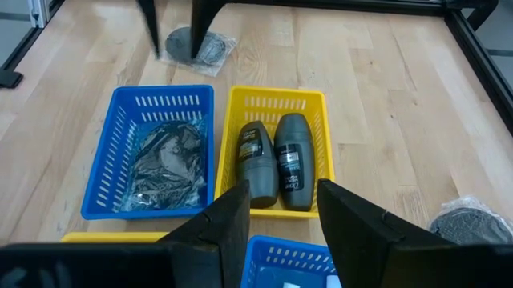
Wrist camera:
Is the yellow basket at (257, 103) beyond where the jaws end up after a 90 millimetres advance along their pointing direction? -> Yes.
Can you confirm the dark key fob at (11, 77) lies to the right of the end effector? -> No.
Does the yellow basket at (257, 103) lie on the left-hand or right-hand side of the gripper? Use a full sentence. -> The lateral correction needed for the yellow basket at (257, 103) is to the left.
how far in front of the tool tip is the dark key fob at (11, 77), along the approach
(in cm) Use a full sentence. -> The axial distance from the jaws to the dark key fob at (11, 77) is 27.4 centimetres.
